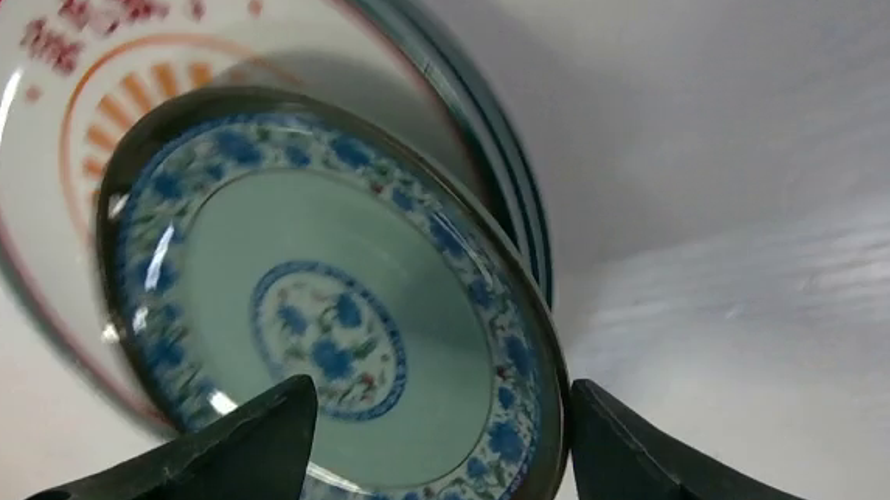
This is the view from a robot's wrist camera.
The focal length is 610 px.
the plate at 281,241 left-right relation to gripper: left
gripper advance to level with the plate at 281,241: 3.8 cm
